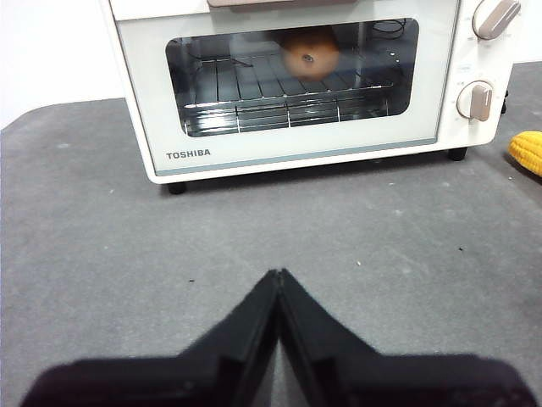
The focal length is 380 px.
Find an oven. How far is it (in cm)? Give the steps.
Pixel: (307, 76)
Edge pixels: (125, 91), (506, 91)
Span in the image = 506 - 125 = 381 px
Real span ~ 35.7 cm
Depth = focal length * real span / span in the image = 380 * 35.7 / 381 = 35.6 cm
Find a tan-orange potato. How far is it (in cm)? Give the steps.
Pixel: (311, 52)
Edge pixels: (282, 57), (338, 52)
Span in the image = sqrt((338 - 282)**2 + (57 - 52)**2) = 56 px
Real span ~ 5.0 cm
Depth = focal length * real span / span in the image = 380 * 5.0 / 56 = 33.9 cm
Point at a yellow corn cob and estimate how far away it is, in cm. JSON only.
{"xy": [526, 144], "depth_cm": 40.4}
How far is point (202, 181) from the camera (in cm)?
43.6
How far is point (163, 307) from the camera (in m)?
0.281
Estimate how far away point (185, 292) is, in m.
0.292
